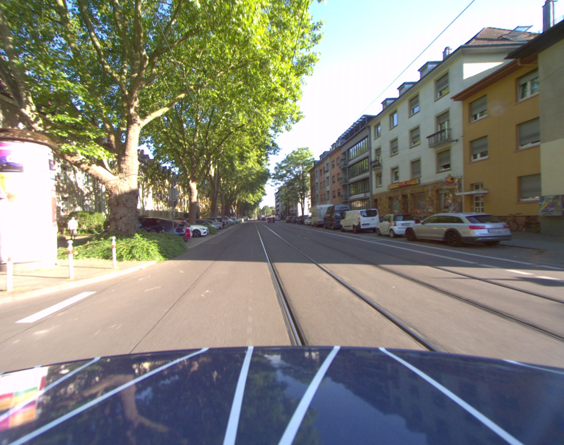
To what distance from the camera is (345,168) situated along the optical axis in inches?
1792

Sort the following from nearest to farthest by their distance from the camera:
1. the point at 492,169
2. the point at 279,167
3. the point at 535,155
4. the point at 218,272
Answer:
the point at 218,272
the point at 535,155
the point at 492,169
the point at 279,167

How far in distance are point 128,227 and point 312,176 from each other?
61171mm

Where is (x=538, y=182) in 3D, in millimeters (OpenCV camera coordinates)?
(14118, -2258, 16161)

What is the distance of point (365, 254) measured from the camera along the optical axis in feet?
34.6

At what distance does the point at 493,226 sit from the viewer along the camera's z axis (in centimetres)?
1144

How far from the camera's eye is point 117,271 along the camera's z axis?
7.16 meters

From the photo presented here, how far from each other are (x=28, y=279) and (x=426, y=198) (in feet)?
92.4

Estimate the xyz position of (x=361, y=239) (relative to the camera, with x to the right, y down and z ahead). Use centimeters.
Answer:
(480, 107, 1667)

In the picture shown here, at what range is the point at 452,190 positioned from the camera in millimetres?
21930

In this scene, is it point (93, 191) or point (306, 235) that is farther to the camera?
point (93, 191)

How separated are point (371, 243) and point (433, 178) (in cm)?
1356

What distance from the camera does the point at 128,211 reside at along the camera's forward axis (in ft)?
35.2

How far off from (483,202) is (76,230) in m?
29.3

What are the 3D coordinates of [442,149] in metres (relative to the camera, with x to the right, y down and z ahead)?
(13.06, -6.07, 22.93)

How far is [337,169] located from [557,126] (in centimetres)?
3478

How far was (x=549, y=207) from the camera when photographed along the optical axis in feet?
47.5

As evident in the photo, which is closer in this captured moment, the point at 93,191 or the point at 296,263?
the point at 296,263

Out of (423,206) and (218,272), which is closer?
(218,272)

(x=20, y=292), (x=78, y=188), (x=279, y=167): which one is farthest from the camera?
(x=279, y=167)

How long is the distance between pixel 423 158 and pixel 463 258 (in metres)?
18.4

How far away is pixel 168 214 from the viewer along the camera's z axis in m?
50.2

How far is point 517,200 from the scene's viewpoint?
1714 cm
